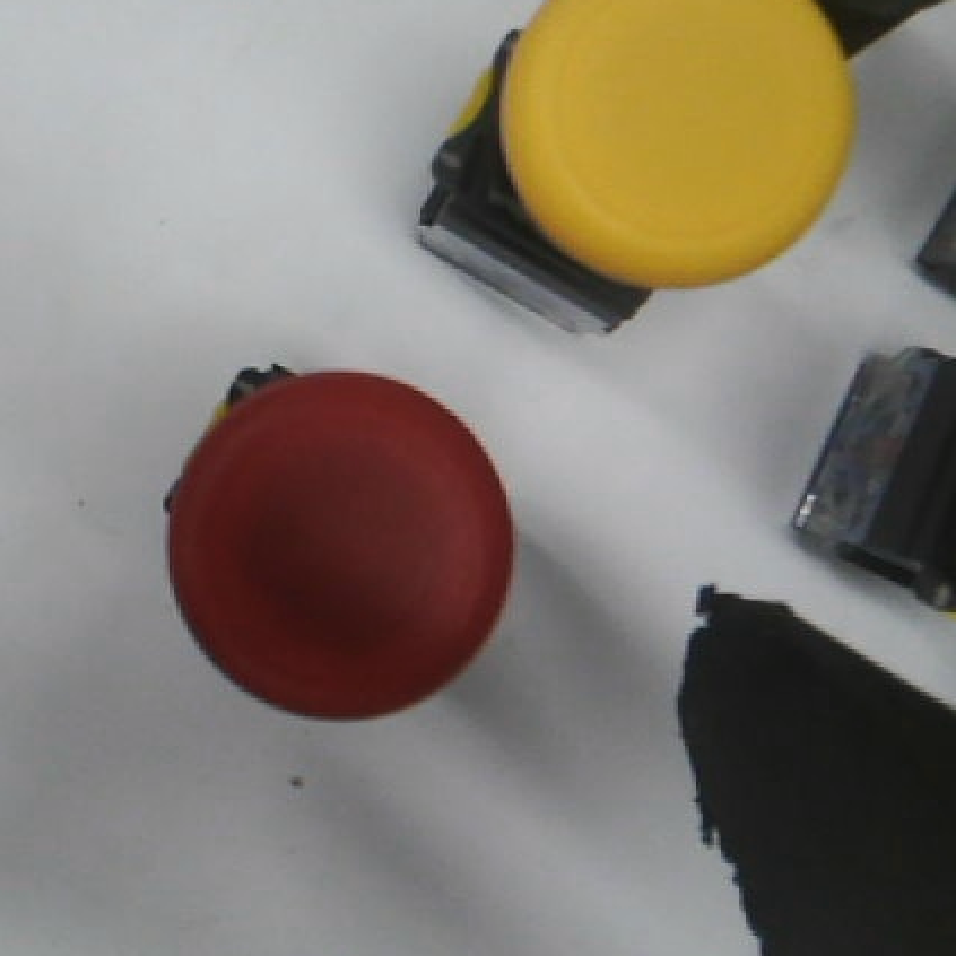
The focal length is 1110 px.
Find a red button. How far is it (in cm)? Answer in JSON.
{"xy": [340, 532], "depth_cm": 12.0}
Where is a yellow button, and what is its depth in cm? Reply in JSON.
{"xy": [676, 114], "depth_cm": 12.0}
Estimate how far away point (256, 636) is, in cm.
12.0
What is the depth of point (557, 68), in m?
0.121
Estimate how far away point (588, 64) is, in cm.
12.0
